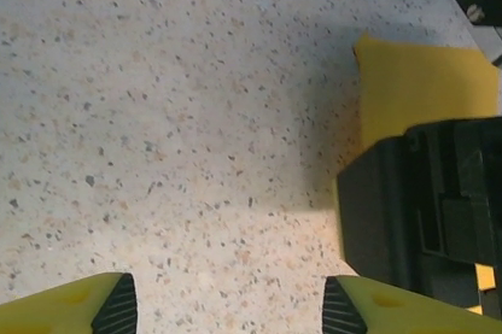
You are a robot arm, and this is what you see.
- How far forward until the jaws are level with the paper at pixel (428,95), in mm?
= 150
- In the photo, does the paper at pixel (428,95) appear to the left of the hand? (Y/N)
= N
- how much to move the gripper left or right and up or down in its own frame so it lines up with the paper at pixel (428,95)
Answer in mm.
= right by 99 and down by 22
